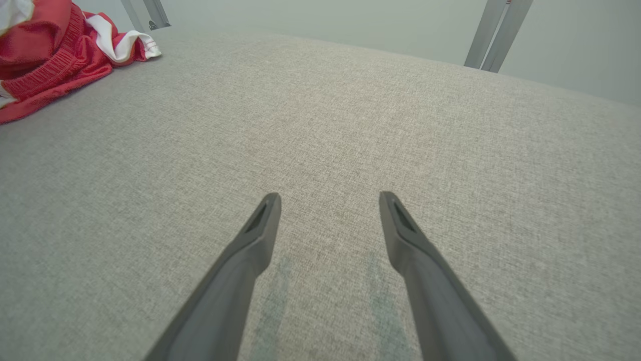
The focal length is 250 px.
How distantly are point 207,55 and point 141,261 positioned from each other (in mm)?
273

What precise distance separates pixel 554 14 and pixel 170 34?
681 millimetres

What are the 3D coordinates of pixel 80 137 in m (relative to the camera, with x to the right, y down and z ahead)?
(-0.223, -0.039, 0.221)

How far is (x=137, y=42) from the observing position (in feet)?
1.01

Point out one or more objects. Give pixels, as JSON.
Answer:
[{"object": "garment", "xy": [45, 70]}]

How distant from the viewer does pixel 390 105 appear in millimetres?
226

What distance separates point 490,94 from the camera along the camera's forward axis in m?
0.24

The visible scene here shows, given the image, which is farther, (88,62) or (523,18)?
(523,18)

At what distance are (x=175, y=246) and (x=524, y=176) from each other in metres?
0.23

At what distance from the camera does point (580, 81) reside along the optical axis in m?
0.47

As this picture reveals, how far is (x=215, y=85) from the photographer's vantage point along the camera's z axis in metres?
0.26

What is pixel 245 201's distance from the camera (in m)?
0.16

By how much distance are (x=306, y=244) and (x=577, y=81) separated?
66.4 centimetres

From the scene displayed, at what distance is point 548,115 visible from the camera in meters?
0.22

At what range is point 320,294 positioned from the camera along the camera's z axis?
126 millimetres

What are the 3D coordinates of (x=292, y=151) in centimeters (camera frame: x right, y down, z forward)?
(-2.2, -2.1, 19.0)

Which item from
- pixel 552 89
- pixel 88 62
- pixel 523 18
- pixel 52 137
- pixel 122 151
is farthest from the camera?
pixel 523 18

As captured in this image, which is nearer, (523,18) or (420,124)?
(420,124)
